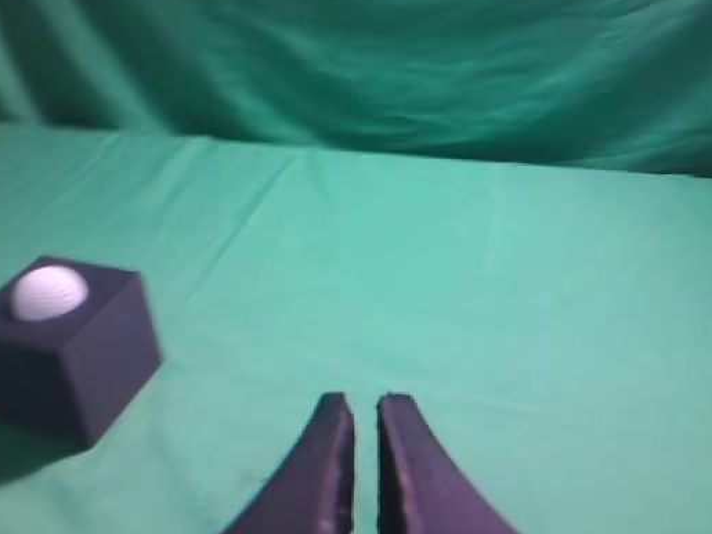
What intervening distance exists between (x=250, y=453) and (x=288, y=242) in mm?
239

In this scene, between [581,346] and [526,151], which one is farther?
[526,151]

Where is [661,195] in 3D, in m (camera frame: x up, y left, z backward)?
(0.068, -0.293, -0.648)

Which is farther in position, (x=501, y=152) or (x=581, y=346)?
(x=501, y=152)

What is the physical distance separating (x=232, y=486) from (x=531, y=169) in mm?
458

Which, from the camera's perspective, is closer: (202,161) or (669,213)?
(669,213)

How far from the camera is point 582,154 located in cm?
72.2

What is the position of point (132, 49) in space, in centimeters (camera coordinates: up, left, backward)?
(26.1, 26.8, -81.3)

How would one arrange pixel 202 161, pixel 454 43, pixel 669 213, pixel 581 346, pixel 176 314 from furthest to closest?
pixel 202 161 → pixel 454 43 → pixel 669 213 → pixel 176 314 → pixel 581 346

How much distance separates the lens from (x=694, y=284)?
0.54 metres

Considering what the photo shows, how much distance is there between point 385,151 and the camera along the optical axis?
0.79m

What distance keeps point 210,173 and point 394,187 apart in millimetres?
208

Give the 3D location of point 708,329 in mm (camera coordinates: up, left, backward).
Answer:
(-45, -255, -493)

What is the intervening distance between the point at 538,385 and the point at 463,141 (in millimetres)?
369

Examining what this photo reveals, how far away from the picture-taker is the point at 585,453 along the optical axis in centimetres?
40.9

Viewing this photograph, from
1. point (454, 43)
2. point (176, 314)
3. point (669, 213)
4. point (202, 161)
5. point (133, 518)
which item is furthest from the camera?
point (202, 161)

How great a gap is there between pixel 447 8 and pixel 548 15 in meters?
0.10

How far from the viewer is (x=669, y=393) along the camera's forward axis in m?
0.45

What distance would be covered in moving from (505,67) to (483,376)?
1.209 ft

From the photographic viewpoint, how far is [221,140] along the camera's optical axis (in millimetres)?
844

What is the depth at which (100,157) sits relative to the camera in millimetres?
803

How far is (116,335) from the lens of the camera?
0.44 m

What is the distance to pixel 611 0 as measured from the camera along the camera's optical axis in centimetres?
63.0
